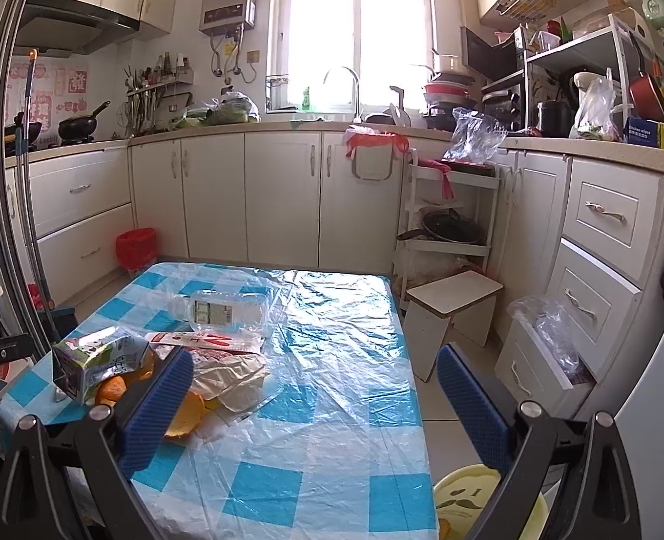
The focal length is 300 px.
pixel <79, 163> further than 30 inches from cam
yes

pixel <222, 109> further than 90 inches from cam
no

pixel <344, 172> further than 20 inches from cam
yes

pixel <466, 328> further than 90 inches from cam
no

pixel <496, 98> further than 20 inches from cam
yes

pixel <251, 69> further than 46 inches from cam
yes

